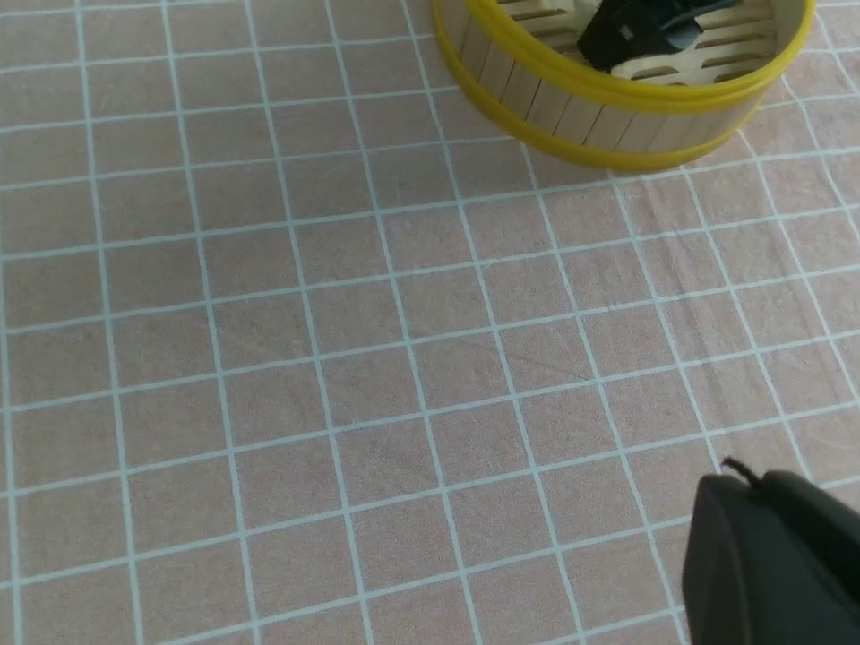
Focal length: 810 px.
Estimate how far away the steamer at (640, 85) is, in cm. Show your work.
Physical size ≈ 17.8 cm
Opposite edges: (460, 85), (769, 85)
Apparent size = 769 − 460 = 309 px
Depth = focal length × physical size ÷ apparent size = 810 × 17.8 ÷ 309 = 46.7 cm
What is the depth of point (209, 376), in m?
0.413
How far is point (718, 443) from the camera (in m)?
0.443
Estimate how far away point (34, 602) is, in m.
0.360
